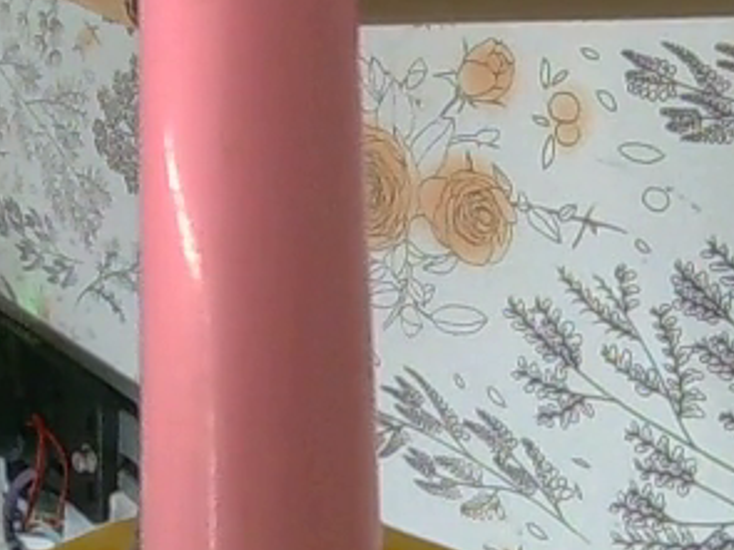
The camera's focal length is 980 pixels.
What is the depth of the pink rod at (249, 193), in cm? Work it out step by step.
Physical size ≈ 1.1 cm
Opposite edges: (142, 194), (358, 193)
Apparent size = sqrt((358 - 142)^2 + (194 - 193)^2) = 216 px
Distance = focal length * physical size / apparent size = 980 * 1.1 / 216 = 5.0 cm
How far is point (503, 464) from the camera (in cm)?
26.9
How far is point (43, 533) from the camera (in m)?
0.526
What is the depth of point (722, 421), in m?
0.216
